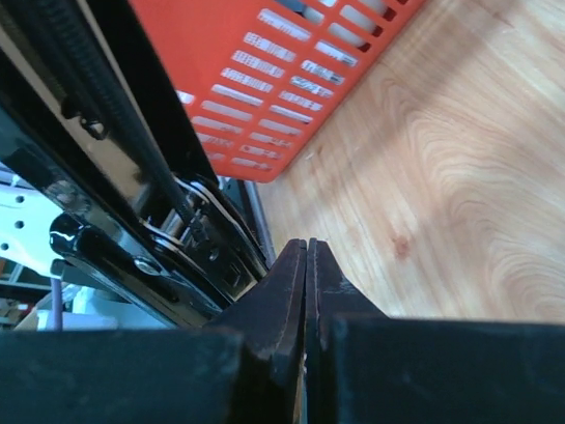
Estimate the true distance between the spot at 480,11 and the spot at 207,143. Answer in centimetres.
21.6 cm
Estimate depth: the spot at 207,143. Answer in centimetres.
35.3 cm
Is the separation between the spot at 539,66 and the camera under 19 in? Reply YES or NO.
YES
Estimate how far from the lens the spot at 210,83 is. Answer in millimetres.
311 mm
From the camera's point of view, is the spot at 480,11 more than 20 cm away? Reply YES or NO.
YES
